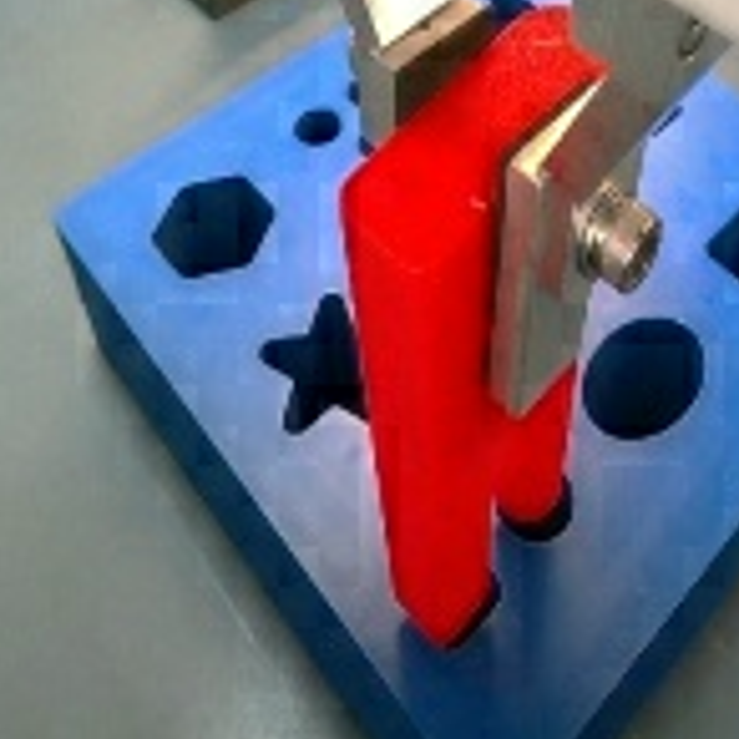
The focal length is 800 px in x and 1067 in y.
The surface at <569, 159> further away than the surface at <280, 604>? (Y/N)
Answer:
N
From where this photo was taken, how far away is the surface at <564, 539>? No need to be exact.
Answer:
214 millimeters
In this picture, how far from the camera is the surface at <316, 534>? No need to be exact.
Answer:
221 millimeters
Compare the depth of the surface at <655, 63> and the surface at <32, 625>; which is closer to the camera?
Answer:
the surface at <655, 63>
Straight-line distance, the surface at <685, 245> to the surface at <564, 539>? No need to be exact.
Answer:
105 millimeters
